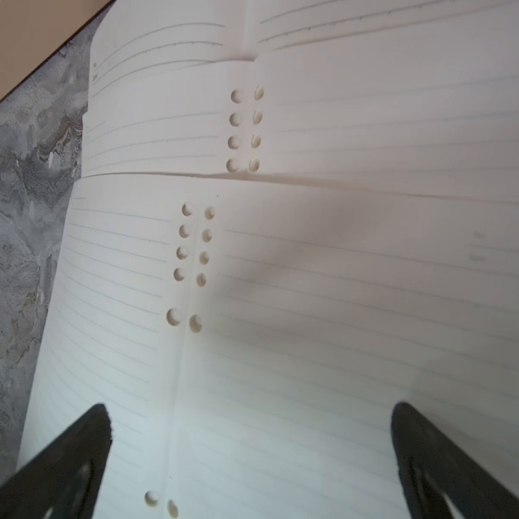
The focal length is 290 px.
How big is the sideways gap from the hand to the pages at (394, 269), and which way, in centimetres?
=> right by 5.3
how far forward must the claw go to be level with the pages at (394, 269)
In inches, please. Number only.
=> 1.3
